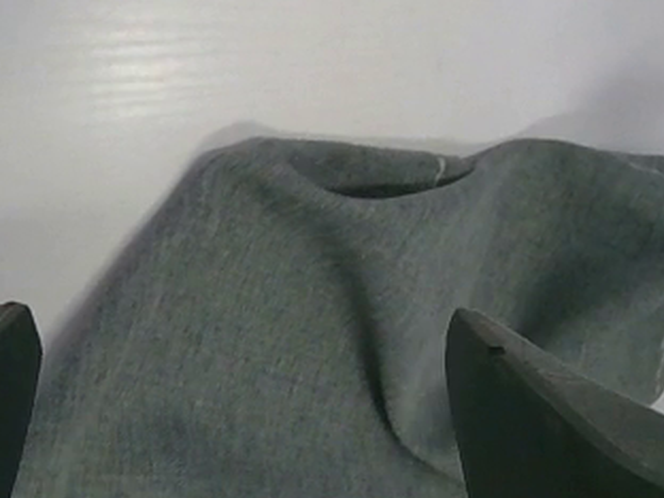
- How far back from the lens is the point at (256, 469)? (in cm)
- Roughly 33.9 centimetres.
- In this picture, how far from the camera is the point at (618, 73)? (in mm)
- Its depth is about 513 millimetres.
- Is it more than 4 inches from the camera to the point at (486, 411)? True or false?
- True
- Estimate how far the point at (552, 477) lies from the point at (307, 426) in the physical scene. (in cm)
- Roughly 27.6 centimetres in a straight line.
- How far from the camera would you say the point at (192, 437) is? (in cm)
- The point at (192, 437) sits about 31.6 centimetres away.
